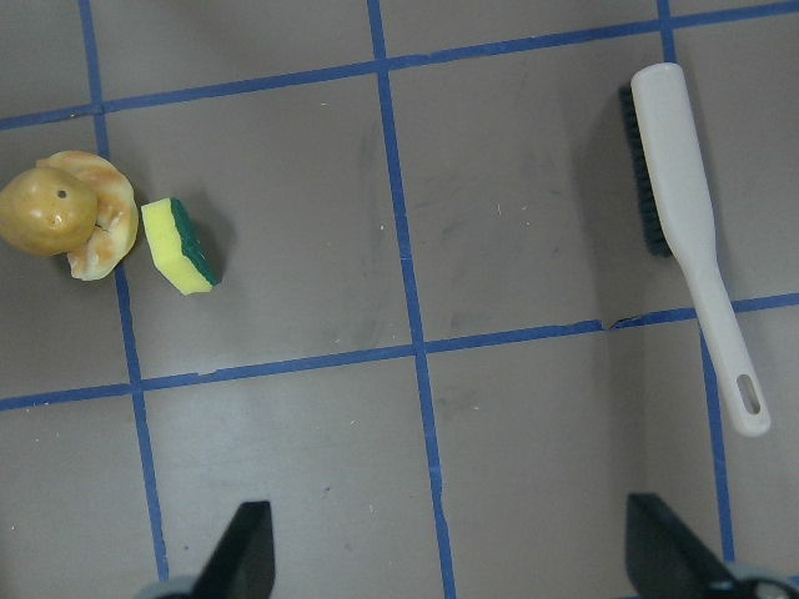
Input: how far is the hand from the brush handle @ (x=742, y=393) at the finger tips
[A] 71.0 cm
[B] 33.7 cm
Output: [B] 33.7 cm
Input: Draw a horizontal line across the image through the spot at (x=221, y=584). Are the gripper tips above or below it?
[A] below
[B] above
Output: [B] above
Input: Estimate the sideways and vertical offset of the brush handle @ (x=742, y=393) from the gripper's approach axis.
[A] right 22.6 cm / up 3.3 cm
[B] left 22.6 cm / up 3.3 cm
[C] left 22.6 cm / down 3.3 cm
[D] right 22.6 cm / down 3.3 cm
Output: [D] right 22.6 cm / down 3.3 cm
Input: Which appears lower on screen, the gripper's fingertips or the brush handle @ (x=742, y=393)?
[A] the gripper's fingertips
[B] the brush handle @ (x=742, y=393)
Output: [A] the gripper's fingertips
